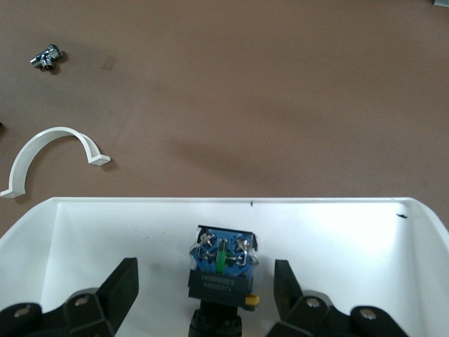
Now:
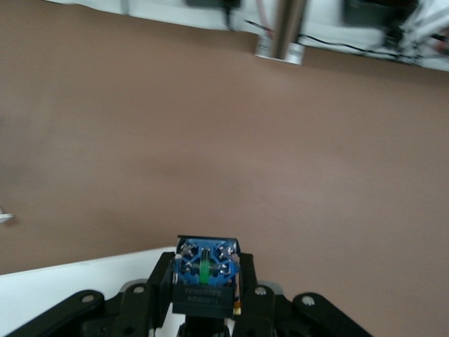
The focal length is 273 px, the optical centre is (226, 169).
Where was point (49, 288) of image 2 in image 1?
[186, 228]
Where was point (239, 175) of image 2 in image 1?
[386, 149]
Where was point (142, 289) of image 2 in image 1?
on the gripper
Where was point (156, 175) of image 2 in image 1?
[275, 135]
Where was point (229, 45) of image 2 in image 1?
out of view
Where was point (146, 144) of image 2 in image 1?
[267, 98]
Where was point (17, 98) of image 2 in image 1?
[128, 38]
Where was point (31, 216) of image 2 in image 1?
[126, 163]
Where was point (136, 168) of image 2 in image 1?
[251, 124]
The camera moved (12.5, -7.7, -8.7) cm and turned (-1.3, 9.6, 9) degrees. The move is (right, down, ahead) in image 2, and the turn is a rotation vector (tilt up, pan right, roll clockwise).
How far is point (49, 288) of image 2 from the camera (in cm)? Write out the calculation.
In image 1: (186, 228)
Lens distortion: small
Corrected for the turn = (186, 228) rotated by (1.3, -9.6, -9) degrees = (148, 233)
Disparity in x = 148 - 49 = 99 px
Pixels from centre = 148 - 226 = -78 px
Depth = (focal length * move right - pixels from centre * move ahead) / disparity = (273 * 12.5 - (-78) * (-8.7)) / 99 = (3412.5 - 678.6) / 99 = 2733.9 / 99 = 27.6 cm
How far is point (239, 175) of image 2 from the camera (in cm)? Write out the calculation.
In image 1: (386, 149)
Lens distortion: small
Corrected for the turn = (386, 149) rotated by (1.3, -9.6, -9) degrees = (325, 125)
Disparity in x = 325 - 239 = 86 px
Pixels from centre = 325 - 226 = 99 px
Depth = (focal length * move right - pixels from centre * move ahead) / disparity = (273 * 12.5 - 99 * (-8.7)) / 86 = (3412.5 - (-861.3)) / 86 = 4273.8 / 86 = 49.7 cm
